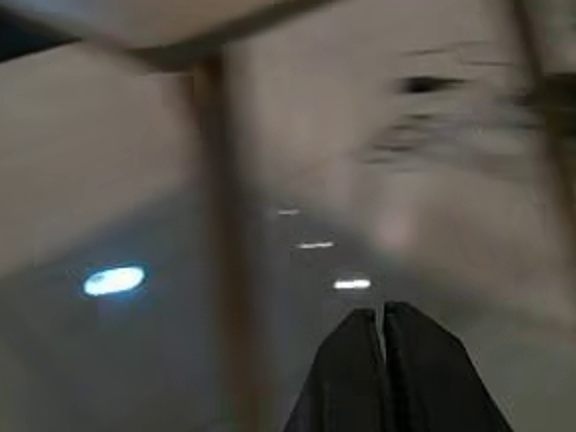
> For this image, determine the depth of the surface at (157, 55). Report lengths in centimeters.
The depth is 50.5cm.
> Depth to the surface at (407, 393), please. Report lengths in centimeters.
Close to 8.6cm.
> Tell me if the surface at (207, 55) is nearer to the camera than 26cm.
no
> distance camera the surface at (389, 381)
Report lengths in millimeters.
I'd estimate 88mm.
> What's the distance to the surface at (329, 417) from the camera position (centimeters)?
It's 8.2cm away.
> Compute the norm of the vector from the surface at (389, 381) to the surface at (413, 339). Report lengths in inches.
Looks like 0.3in.
